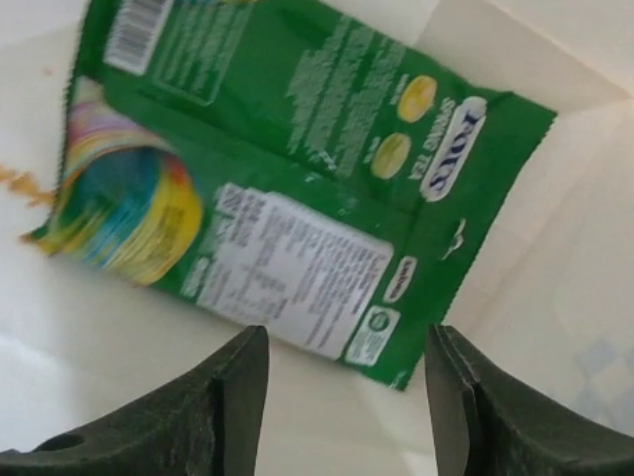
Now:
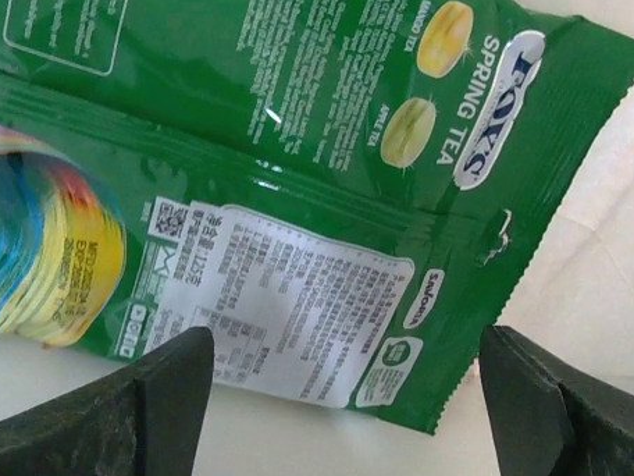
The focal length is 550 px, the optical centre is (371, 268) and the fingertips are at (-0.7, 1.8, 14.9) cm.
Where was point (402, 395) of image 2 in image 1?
[382, 359]
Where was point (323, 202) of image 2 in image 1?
[332, 196]
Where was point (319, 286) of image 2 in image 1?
[325, 255]
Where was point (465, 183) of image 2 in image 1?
[431, 196]
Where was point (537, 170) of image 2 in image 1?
[482, 192]
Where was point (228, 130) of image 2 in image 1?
[275, 144]
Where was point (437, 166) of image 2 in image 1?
[409, 180]
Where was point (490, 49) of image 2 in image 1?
[447, 106]
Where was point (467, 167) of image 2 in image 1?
[432, 185]
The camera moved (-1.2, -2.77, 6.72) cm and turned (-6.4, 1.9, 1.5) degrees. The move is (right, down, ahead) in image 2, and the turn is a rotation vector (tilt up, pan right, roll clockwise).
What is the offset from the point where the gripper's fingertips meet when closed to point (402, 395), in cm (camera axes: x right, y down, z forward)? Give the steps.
In image 1: (382, 359)
Lens distortion: small
Corrected for the turn = (382, 359) rotated by (6.4, -1.9, -1.5) degrees = (365, 297)
Shift in y = 297 - 395 = -98 px
Pixels from centre = 297 - 268 = 29 px
Depth = (focal length * move down - pixels from centre * move ahead) / shift = (550 * (-2.77) - 29 * 6.72) / (-98) = (-1523.5 - 194.88) / (-98) = -1718.38 / (-98) = 17.5 cm
Right of the camera = (x - centre x) * depth / focal length = (402 - 371) * 17.5 / 550 = 1.0 cm
Down from the camera = (y - centre y) * depth / focal length = (395 - 268) * 17.5 / 550 = 4.0 cm
From the fingertips = (right, down, depth) - fingertips = (1.0, 4.0, 17.5) - (-0.7, 1.8, 14.9) = (1.7, 2.2, 2.6) cm
Between the fingers? no
